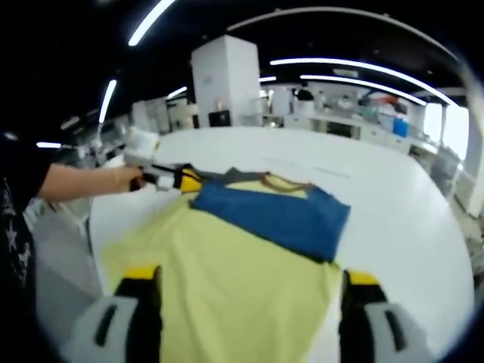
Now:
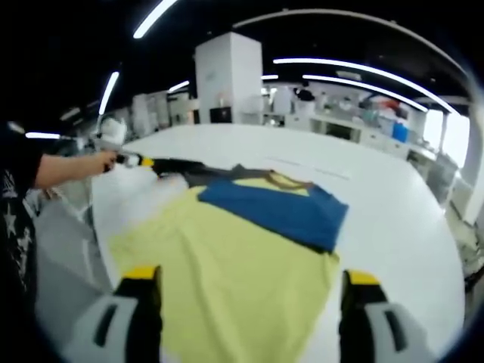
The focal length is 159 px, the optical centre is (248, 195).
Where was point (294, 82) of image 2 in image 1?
[292, 82]
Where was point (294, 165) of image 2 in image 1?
[292, 165]
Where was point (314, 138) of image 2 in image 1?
[313, 138]
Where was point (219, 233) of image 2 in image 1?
[210, 241]
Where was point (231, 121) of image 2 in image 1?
[230, 124]
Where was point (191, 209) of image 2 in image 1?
[183, 216]
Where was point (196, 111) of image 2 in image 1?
[195, 116]
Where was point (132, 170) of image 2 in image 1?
hidden
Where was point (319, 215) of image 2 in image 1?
[318, 219]
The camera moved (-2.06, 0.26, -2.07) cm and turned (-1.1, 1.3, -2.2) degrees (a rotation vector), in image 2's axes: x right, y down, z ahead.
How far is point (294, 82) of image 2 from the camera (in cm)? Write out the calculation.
Same point in image 1: (292, 82)
Lens distortion: too large to triangulate
Estimated depth ≈ 504.9 cm
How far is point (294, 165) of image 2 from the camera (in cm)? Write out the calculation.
Same point in image 1: (292, 165)
Lens distortion: small
Corrected for the turn = (292, 165) rotated by (1.1, -1.3, 2.2) degrees = (289, 164)
Shift in x = 289 − 294 = -5 px, too small to triangulate
Estimated depth ≈ 50.3 cm
